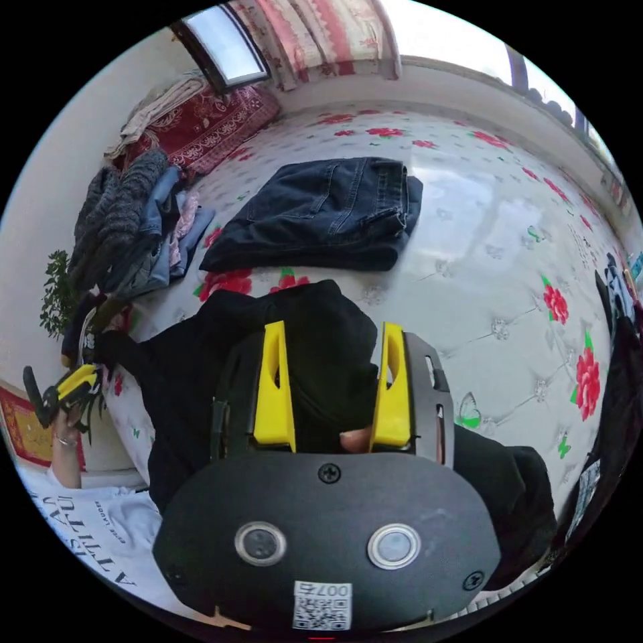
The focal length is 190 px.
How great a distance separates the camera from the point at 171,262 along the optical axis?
0.340 metres

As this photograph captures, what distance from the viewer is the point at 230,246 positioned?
11.25 inches

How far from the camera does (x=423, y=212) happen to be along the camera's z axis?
265mm

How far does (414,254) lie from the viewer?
0.244 metres

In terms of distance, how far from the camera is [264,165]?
484mm

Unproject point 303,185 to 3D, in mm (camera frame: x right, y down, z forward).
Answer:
(-33, -263, 289)

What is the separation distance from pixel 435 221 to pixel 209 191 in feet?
2.525

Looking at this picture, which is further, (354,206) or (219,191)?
(219,191)

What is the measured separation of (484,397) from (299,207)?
373mm

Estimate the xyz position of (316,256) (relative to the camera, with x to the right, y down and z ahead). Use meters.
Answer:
(-0.008, -0.105, 0.264)

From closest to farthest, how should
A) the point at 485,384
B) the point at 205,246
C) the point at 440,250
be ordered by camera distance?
the point at 485,384 < the point at 440,250 < the point at 205,246

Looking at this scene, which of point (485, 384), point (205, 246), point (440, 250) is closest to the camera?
point (485, 384)

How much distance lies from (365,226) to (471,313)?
17.9 centimetres

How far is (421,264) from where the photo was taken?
23.6cm

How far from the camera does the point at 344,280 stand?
0.258 meters

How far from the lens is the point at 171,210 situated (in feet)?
0.934

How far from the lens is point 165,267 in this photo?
327mm

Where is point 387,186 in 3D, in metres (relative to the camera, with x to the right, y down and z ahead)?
(0.111, -0.238, 0.252)

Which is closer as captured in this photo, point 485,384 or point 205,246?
point 485,384

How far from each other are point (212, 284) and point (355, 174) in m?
0.341

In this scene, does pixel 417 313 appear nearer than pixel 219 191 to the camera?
Yes

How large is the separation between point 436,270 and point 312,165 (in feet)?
1.073

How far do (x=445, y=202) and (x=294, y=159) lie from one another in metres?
0.476
